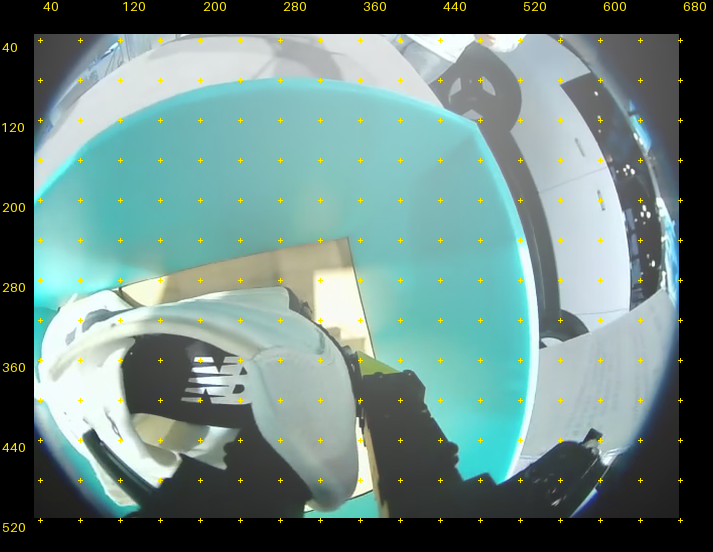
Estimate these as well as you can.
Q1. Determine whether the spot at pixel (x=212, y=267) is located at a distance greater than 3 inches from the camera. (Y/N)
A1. Y

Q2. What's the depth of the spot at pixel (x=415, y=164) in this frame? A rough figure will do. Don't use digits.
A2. Three inches

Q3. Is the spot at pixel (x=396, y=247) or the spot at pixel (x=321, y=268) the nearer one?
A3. The spot at pixel (x=396, y=247)

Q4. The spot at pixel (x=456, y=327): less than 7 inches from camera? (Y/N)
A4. Y

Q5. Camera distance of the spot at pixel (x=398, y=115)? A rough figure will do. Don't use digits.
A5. Two inches

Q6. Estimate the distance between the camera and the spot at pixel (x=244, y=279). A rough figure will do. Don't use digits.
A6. Six inches

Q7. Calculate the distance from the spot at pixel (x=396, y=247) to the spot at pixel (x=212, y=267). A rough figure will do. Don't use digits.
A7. Five inches

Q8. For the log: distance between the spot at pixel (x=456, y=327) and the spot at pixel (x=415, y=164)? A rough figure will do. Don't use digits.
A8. Three inches

